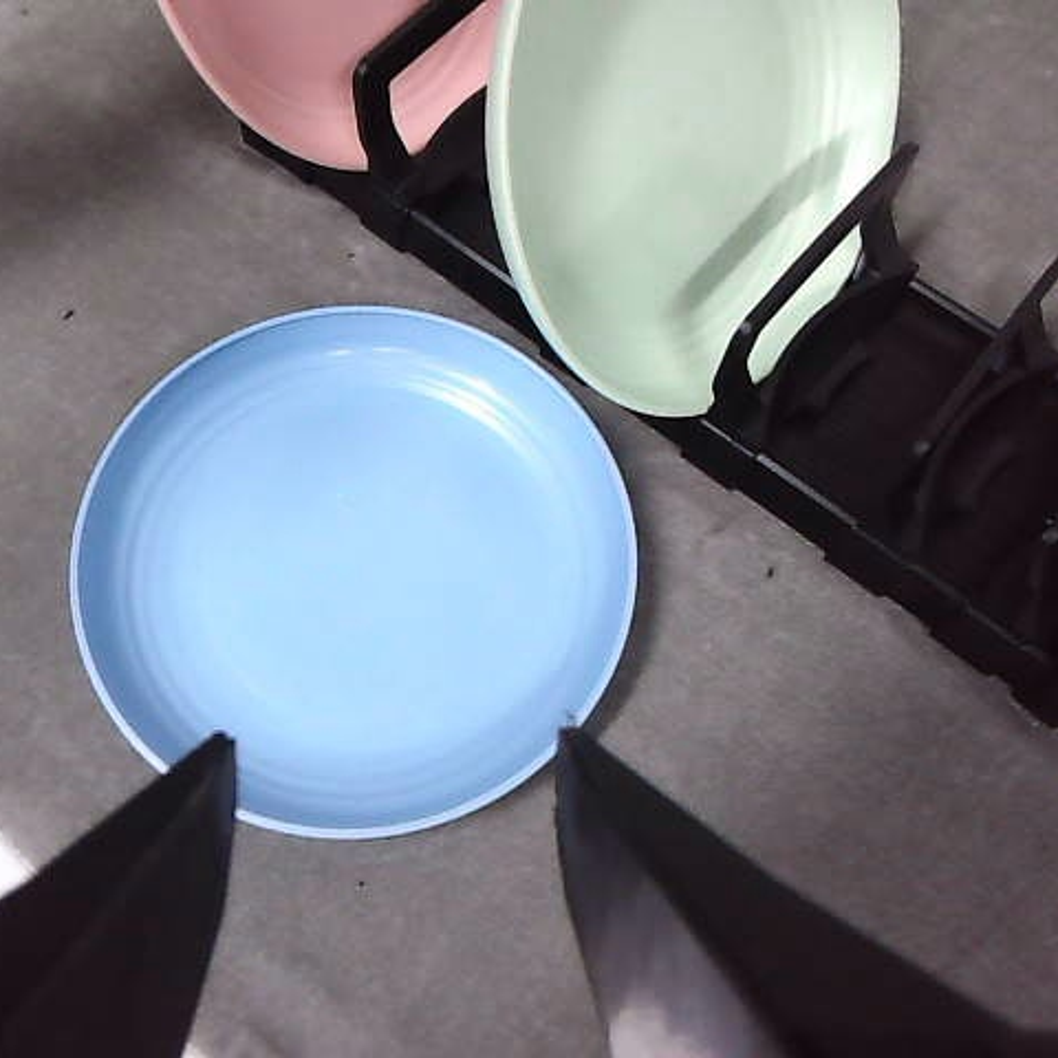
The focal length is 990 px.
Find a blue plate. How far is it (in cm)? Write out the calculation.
Pixel: (353, 574)
Endpoints: (71, 573), (635, 573)
Apparent size = 635 - 71 = 564 px
Actual size ~ 19.7 cm
Depth = focal length * actual size / apparent size = 990 * 19.7 / 564 = 34.6 cm
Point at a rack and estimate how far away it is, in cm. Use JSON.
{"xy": [968, 508], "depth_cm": 36.1}
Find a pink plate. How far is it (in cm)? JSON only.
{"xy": [296, 67], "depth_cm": 40.4}
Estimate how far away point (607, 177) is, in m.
0.34
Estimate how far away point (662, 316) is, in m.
0.37
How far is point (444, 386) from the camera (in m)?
0.39
